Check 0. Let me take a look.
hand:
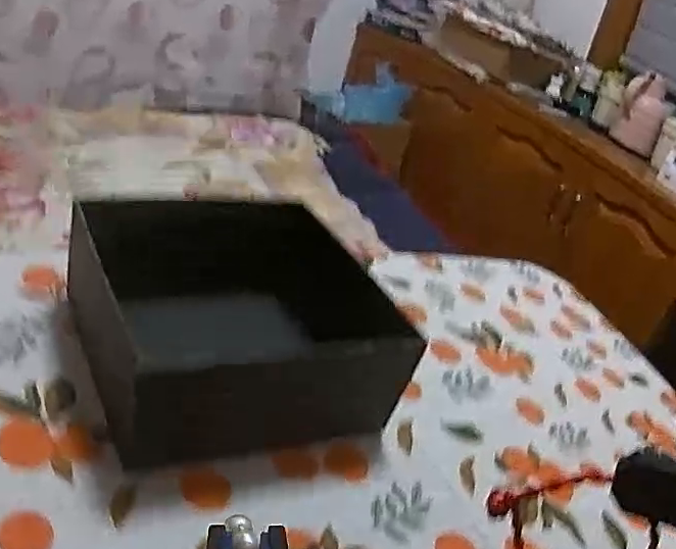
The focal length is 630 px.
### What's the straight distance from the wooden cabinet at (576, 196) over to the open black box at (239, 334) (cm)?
They're about 143cm apart.

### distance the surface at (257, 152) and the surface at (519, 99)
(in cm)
Straight line: 83cm.

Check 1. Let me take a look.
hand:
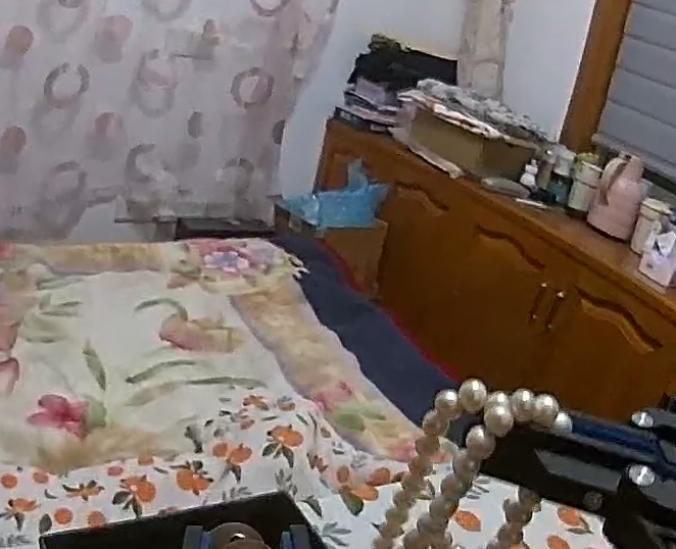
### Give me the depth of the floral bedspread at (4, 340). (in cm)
It's about 92cm away.

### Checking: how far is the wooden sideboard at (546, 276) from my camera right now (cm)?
Maybe 158cm.

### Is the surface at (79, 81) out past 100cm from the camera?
yes

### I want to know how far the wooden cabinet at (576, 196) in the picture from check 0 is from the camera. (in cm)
About 156cm from the camera.

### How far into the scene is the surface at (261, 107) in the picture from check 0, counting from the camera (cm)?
227cm.

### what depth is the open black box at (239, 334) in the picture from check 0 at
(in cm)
The camera is 32cm from the open black box at (239, 334) in the picture from check 0.

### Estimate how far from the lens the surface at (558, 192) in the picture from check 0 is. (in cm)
I'd say 161cm.

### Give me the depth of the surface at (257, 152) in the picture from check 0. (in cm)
Depth: 136cm.

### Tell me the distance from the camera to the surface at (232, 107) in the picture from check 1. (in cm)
209cm from the camera.

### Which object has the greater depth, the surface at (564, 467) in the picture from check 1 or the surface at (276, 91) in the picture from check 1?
The surface at (276, 91) in the picture from check 1.

